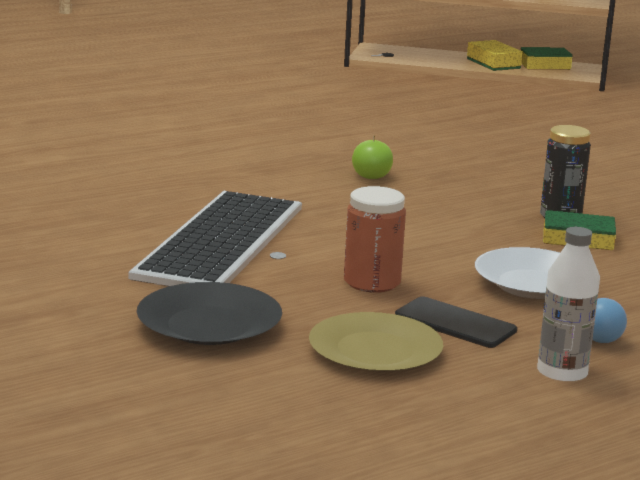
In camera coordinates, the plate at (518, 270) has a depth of 2.0 m.
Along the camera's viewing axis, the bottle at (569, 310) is 1.6 m out.
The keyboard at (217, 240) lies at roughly 2.0 m from the camera.
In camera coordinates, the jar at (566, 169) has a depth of 2.1 m.
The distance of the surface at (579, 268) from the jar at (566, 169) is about 0.5 m.
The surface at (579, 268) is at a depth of 1.6 m.
